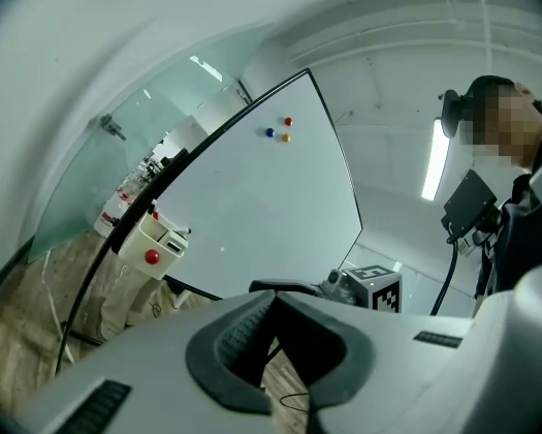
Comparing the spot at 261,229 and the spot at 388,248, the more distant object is the spot at 388,248.
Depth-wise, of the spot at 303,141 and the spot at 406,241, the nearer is the spot at 303,141.
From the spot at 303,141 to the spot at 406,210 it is 344.1 cm.
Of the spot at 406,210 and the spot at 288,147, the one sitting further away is the spot at 406,210.
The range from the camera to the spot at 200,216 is 42.2 cm.
